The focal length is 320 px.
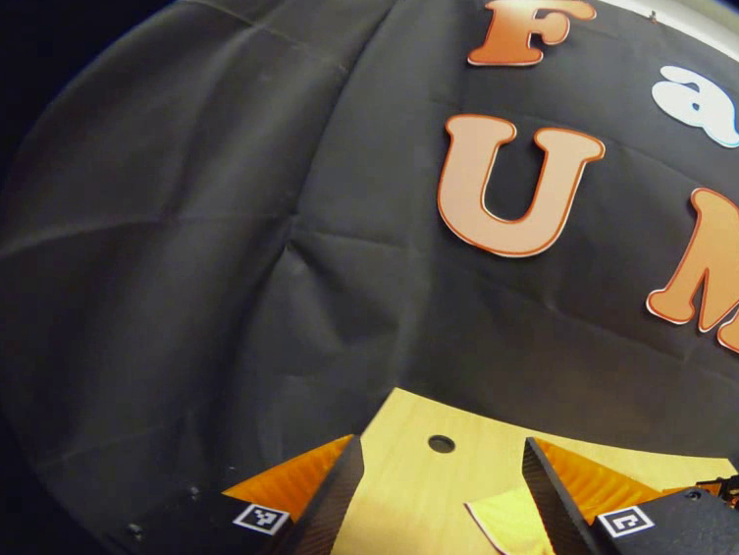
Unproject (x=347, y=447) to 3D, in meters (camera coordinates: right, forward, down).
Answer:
(-0.015, 0.129, 0.090)

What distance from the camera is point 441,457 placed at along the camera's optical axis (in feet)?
1.587

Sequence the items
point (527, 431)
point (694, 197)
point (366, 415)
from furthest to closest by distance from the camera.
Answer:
point (366, 415) → point (527, 431) → point (694, 197)

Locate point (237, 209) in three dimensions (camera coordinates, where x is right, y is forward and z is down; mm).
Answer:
(-243, 520, -140)

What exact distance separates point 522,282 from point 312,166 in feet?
1.667

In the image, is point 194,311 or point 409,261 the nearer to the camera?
point 194,311

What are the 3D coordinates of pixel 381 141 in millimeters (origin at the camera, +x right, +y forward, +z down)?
(8, 606, -322)

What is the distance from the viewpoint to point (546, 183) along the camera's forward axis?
49.6cm

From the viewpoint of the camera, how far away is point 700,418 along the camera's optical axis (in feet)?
1.173

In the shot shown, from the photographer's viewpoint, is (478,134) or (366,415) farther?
(366,415)

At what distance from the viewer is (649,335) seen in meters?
0.429

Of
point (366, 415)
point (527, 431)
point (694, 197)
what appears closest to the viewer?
point (694, 197)

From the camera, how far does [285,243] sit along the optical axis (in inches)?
25.72

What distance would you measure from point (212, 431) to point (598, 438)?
0.922m

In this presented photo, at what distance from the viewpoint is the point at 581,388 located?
1.717 feet

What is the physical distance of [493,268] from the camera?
1.939 ft

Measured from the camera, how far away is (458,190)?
0.613m

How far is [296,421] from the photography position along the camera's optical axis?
2.326 feet

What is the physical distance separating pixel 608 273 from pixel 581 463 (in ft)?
1.745

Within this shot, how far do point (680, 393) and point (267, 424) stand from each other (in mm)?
1026

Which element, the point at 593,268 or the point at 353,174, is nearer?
the point at 593,268

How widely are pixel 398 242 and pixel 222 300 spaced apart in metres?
0.382

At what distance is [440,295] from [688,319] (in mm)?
551
